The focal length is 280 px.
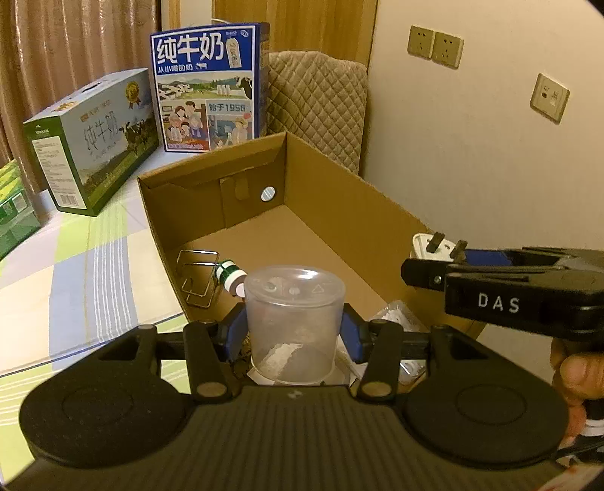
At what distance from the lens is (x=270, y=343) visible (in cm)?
12.7

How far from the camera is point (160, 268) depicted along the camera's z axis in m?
0.360

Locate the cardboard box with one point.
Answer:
(339, 211)

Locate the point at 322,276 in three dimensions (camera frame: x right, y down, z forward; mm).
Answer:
(14, 18, 141)

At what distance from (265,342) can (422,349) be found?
73 mm

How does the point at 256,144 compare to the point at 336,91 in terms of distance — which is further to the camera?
the point at 336,91

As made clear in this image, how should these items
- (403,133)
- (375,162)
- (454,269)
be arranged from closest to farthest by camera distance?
(454,269), (403,133), (375,162)

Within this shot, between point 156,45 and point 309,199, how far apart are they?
439 millimetres

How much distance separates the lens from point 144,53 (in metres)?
1.002

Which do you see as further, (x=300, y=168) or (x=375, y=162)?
(x=375, y=162)

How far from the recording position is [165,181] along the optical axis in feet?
1.023

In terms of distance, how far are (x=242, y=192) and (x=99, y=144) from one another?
293 mm

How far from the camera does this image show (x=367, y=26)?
65.9 centimetres

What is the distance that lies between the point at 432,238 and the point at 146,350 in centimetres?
19.0

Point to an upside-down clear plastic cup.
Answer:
[293,321]

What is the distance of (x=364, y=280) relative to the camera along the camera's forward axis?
14.32 inches

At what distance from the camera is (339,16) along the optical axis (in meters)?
0.600

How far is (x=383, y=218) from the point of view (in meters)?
0.291

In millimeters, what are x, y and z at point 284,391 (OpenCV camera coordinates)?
(-2, 36, 61)
